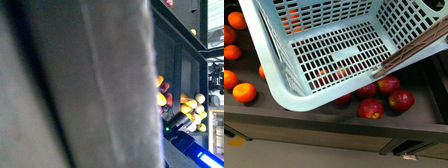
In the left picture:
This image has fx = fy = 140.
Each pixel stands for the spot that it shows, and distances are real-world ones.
distance from the point at 93,158 to the point at 24,145 ... 0.041 metres
the point at 16,50 distance from viewpoint ... 0.081 metres
Euclidean the point at 116,129–the point at 37,69 ... 0.061 metres
the point at 37,69 z distance from camera ... 0.087 metres
range to the point at 116,129 ... 0.085 metres
camera depth of the point at 14,95 ... 0.077 metres
